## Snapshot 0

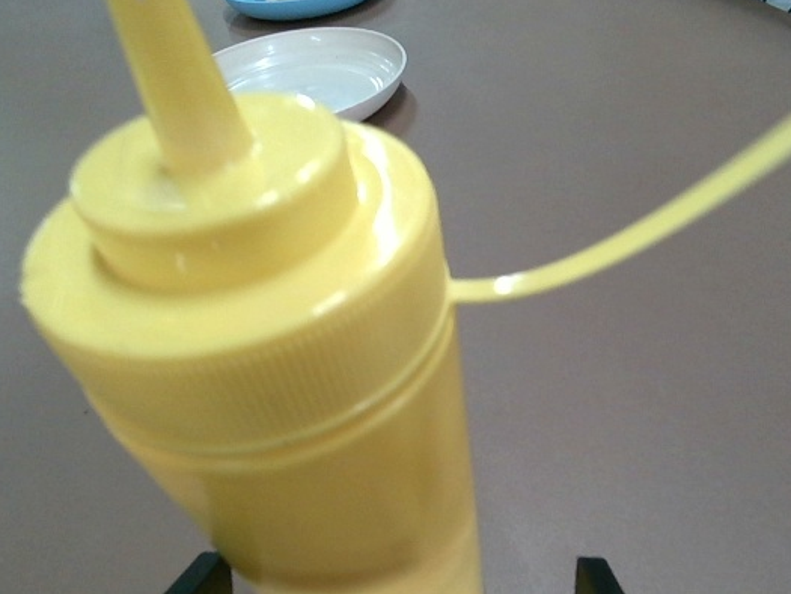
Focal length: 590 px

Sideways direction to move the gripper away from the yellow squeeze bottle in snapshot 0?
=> Right.
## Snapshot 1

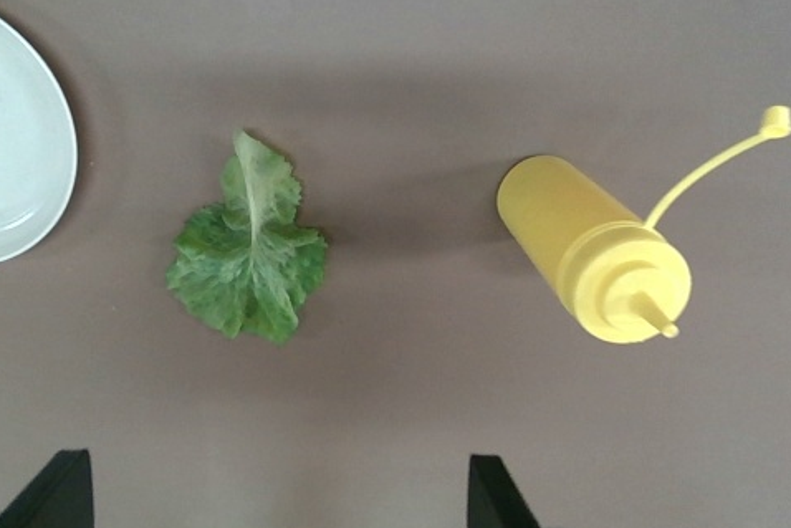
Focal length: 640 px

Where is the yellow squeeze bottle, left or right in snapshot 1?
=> Right.
